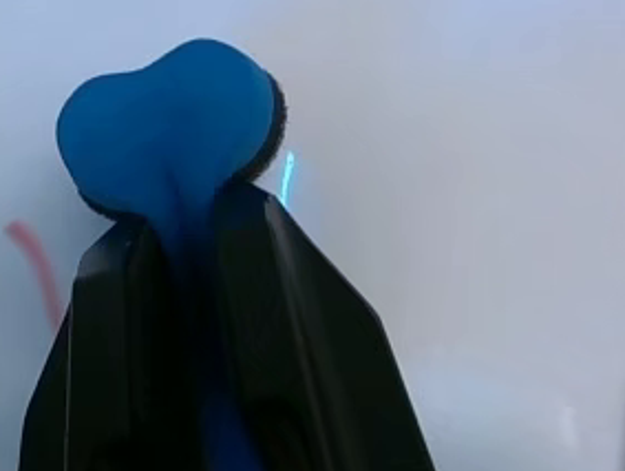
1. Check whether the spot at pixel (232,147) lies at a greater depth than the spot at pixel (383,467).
yes
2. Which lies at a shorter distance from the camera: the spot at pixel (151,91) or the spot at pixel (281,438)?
spot at pixel (281,438)
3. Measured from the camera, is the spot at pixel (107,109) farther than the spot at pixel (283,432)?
yes
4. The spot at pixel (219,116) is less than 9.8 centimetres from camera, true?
no
